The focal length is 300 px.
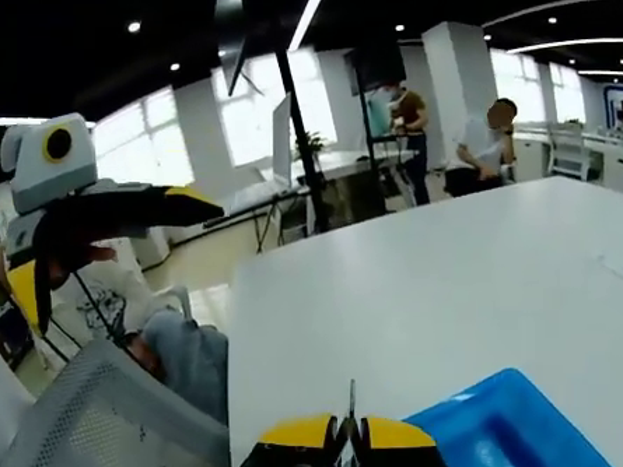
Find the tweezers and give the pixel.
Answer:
[352,400]

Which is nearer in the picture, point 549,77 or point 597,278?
point 597,278

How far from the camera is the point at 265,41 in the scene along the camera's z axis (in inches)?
138.41

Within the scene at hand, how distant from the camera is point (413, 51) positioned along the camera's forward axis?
12.653 ft

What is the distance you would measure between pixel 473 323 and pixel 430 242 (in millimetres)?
256

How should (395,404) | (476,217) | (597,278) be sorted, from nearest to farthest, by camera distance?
(395,404) → (597,278) → (476,217)

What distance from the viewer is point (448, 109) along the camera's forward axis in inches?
135.74

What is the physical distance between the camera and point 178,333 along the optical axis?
743 millimetres

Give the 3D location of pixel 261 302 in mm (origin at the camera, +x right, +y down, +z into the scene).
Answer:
(-85, 113, 477)

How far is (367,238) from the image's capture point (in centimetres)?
63.0

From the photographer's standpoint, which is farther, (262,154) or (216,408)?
(262,154)

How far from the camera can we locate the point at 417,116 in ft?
7.468

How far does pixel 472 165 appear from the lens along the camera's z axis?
1838 mm

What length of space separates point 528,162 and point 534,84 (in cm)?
329.2

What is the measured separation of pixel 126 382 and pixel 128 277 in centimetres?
93.8

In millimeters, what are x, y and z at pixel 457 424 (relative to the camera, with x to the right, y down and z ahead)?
(106, 140, 166)

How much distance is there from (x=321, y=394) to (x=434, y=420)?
131 millimetres

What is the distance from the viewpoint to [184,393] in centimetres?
67.0
